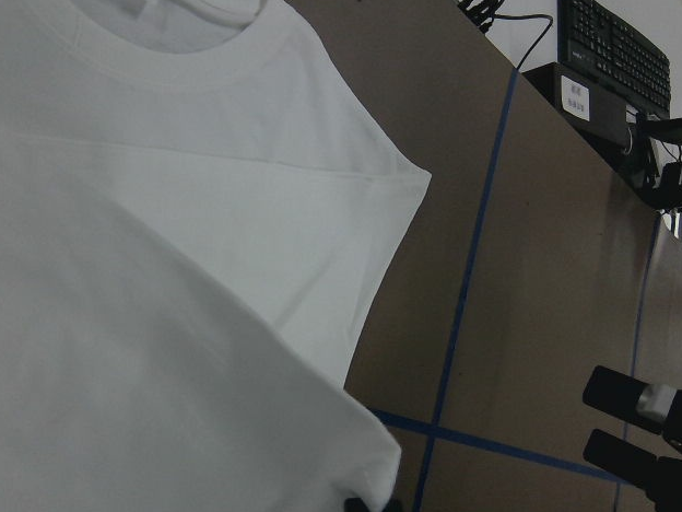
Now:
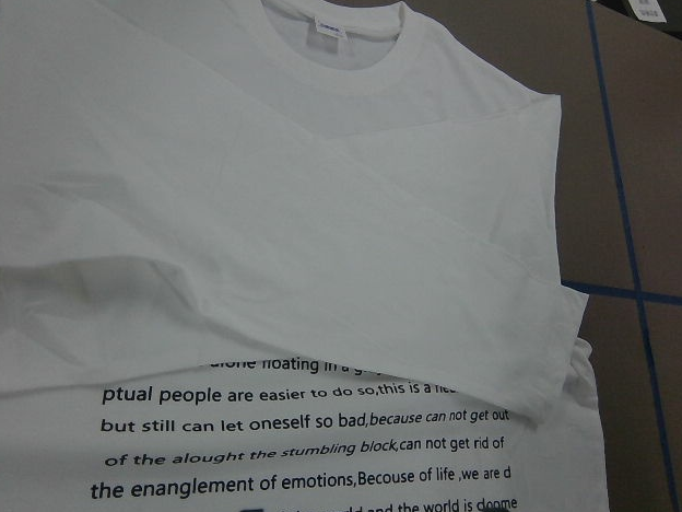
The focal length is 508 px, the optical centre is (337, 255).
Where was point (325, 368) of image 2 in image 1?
out of view
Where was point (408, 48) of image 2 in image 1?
[254, 48]
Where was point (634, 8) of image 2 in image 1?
[563, 94]
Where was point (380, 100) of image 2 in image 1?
[180, 105]
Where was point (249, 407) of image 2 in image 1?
out of view
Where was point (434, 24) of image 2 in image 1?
[306, 29]
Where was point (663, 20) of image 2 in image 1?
[587, 118]
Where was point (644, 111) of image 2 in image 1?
[523, 216]
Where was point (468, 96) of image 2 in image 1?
[315, 139]
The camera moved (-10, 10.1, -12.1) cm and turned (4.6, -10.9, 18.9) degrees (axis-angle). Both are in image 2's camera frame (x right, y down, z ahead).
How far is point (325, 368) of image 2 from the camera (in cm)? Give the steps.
Same point in image 1: out of view, so can't triangulate
Estimated depth ~ 37.4 cm
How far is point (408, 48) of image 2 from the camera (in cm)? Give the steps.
Same point in image 1: (254, 48)
Lens distortion: small
With the camera's turn undone = (254, 48) rotated by (-4.6, 10.9, -18.9) degrees = (298, 118)
Shift in x = 298 - 408 = -110 px
Pixels from centre = 298 - 337 = -39 px
Depth = (focal length * move right - pixels from centre * move ahead) / shift = (508 * (-10) - (-39) * (-12.1)) / (-110) = (-5080 - 471.9) / (-110) = -5551.9 / (-110) = 50.5 cm
